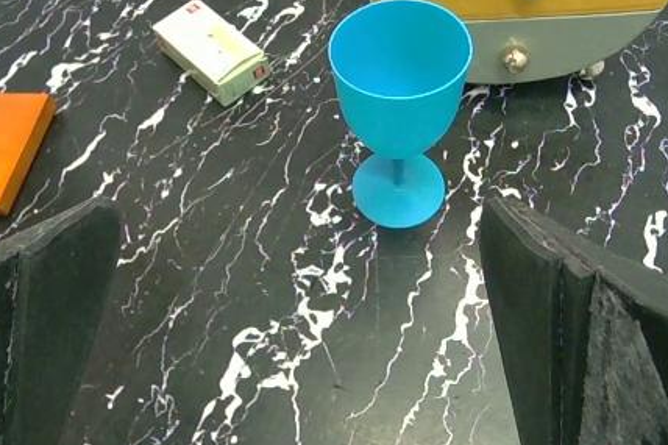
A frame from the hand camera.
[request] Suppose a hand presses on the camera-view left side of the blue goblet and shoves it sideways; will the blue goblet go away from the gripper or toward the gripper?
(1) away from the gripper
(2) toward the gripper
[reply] (1)
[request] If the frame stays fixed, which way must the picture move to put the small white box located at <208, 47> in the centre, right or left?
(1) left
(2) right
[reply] (2)
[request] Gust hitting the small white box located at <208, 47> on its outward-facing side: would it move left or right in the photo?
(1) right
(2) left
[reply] (1)
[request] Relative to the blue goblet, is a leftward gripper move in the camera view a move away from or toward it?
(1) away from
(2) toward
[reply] (1)
